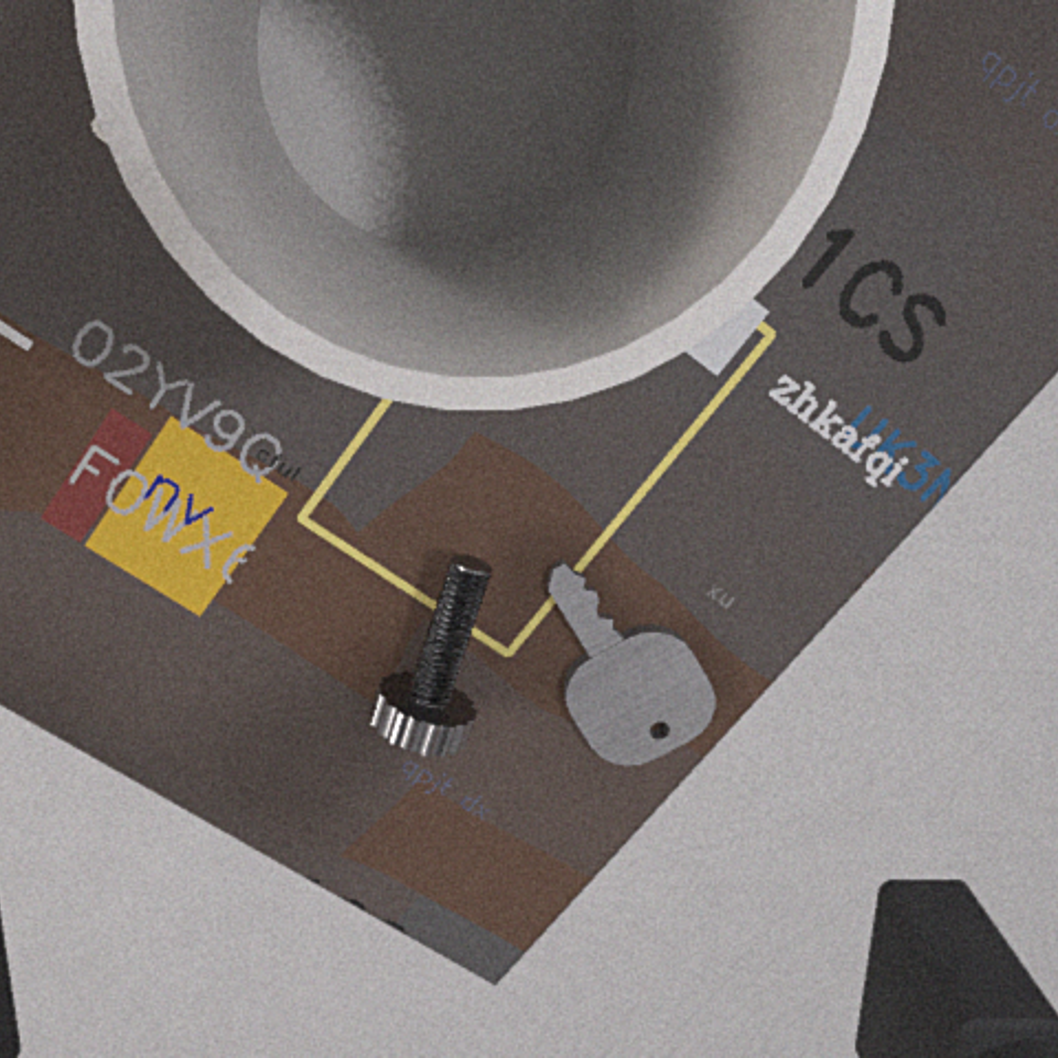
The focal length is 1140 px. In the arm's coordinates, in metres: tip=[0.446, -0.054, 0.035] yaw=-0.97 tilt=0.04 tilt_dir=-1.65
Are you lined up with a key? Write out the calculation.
Key: pixel (629, 679)
Spot straight below the gripper: (422, 540)
Gap right in the image ≈ 0.040 m
Gap up in the image ≈ -0.028 m
Image right, in the arm's axes = (cos(yaw), sin(yaw)) = (cos(-0.97), sin(-0.97)) = (0.565, -0.825)
Image up, in the arm's axes = (-sin(yaw), cos(yaw)) = (0.825, 0.565)
Move = gap right * image right + gap up * image up = 0.040 * (0.565, -0.825) + (-0.028) * (0.825, 0.565) = (-0.001, -0.049) m
Target = tip + move = (0.446, -0.054) + (-0.001, -0.049) = (0.445, -0.103) m
Distance to move = sqrt((-0.001)^2 + (-0.049)^2) = 0.049 m
Lined up (within 0.02 m)? 0.049 >= 0.02, so no
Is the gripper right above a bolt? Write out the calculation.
Bolt: pixel (430, 693)
Spot straight below the gripper: (422, 540)
Gap right in the image ≈ 0.002 m
Gap up in the image ≈ -0.026 m
Image right, in the arm's axes = (cos(yaw), sin(yaw)) = (cos(-0.97), sin(-0.97)) = (0.565, -0.825)
Image up, in the arm's axes = (-sin(yaw), cos(yaw)) = (0.825, 0.565)
Move = gap right * image right + gap up * image up = 0.002 * (0.565, -0.825) + (-0.026) * (0.825, 0.565) = (-0.020, -0.016) m
Target = tip + move = (0.446, -0.054) + (-0.020, -0.016) = (0.426, -0.070) m
Distance to move = sqrt((-0.020)^2 + (-0.016)^2) = 0.026 m
Lined up (within 0.02 m)? 0.026 >= 0.02, so no
